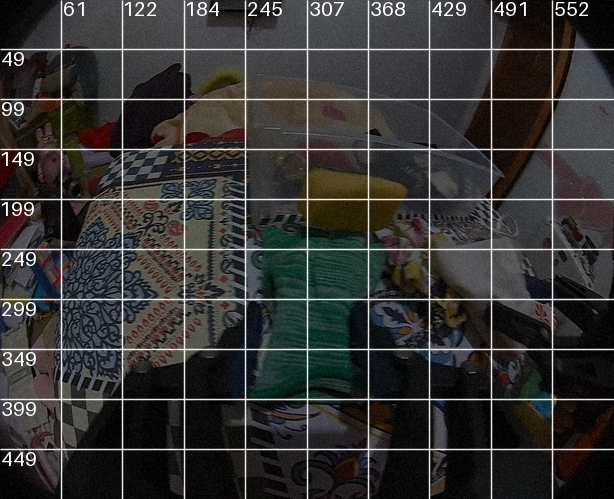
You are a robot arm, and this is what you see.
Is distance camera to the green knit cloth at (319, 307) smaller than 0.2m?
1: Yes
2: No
1

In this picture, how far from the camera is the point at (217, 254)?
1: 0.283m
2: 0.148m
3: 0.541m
2

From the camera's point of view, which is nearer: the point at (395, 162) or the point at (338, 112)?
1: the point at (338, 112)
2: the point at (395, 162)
2

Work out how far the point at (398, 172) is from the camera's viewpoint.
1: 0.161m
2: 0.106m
1

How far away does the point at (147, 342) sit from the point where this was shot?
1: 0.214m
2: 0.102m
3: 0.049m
2

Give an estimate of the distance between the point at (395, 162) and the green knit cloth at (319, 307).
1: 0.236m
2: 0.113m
2

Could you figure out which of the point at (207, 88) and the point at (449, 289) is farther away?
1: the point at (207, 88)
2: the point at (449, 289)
1

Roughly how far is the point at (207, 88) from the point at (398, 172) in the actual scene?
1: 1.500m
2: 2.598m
1

